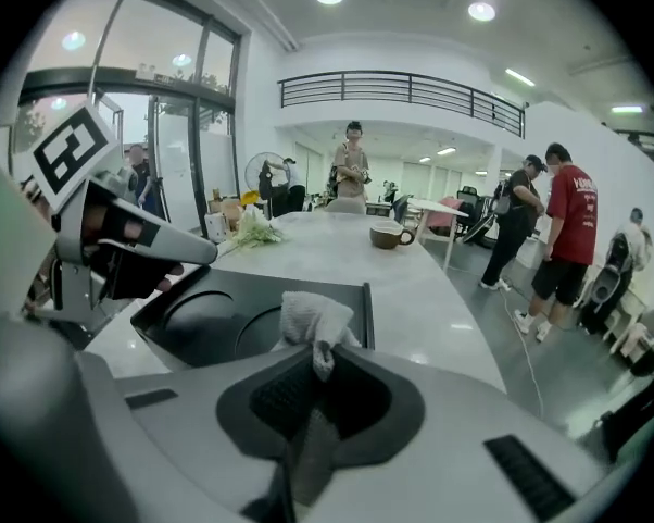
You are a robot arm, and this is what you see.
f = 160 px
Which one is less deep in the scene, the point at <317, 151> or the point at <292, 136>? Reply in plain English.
The point at <292, 136> is nearer.
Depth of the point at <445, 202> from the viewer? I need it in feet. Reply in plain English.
I'd say 8.6 ft.
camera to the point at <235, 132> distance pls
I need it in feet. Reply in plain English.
About 7.9 ft from the camera.
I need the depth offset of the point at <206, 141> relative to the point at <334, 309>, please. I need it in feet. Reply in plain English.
It's 6.2 ft farther away.
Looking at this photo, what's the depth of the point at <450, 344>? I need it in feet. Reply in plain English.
Its depth is about 0.6 ft.
